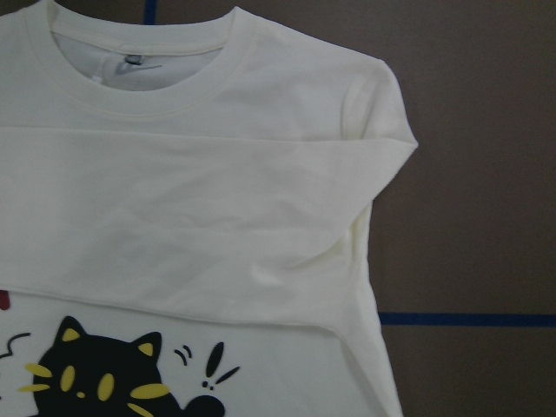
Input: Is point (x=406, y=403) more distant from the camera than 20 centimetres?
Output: Yes
